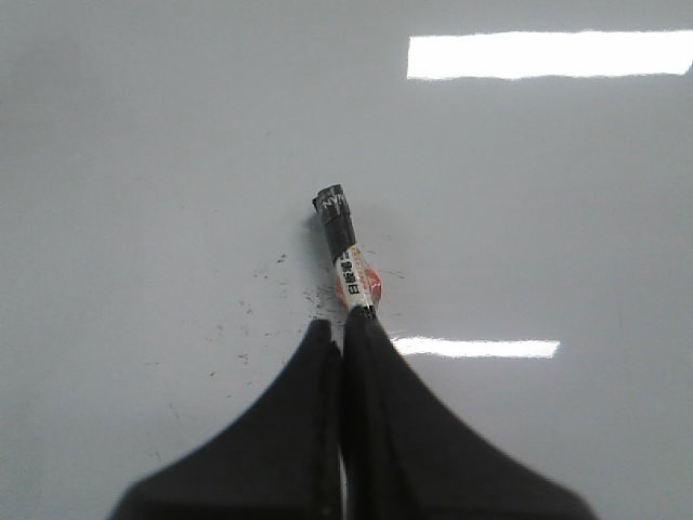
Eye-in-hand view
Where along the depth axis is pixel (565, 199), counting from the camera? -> Roughly 36.5 cm from the viewpoint.
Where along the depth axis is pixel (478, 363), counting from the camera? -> Roughly 33.6 cm from the viewpoint.
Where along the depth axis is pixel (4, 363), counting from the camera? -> Roughly 33.4 cm from the viewpoint.
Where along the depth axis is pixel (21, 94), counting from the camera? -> Roughly 38.0 cm from the viewpoint.
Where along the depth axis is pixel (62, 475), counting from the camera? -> Roughly 31.7 cm from the viewpoint.
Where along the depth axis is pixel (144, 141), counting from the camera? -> Roughly 37.2 cm from the viewpoint.
